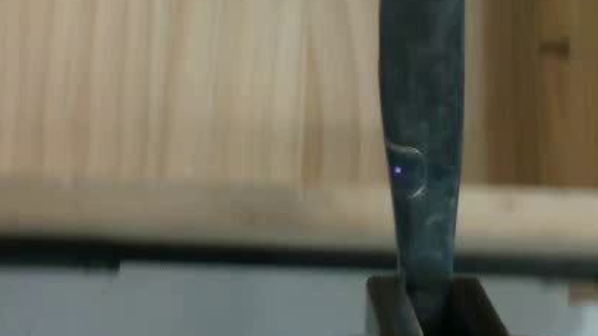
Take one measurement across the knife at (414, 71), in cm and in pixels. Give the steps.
Actual size: about 1.6 cm
Edges: (380, 71), (463, 71)
Size in pixels = 463 - 380 = 83 px
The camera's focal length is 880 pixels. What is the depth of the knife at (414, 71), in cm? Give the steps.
Distance from the camera = focal length * actual size / size in pixels = 880 * 1.6 / 83 = 17.0 cm
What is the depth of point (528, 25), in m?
0.398
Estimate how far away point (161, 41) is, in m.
0.408
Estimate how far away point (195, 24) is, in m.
0.410
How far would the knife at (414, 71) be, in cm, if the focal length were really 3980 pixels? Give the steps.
Distance from the camera = focal length * actual size / size in pixels = 3980 * 1.6 / 83 = 76.7 cm
